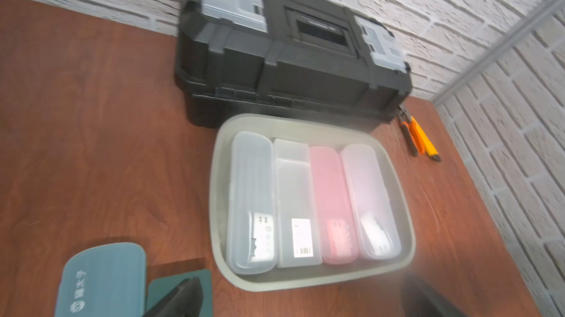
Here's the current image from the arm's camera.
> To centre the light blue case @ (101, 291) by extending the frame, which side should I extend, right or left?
left
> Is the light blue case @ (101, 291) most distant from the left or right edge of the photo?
right
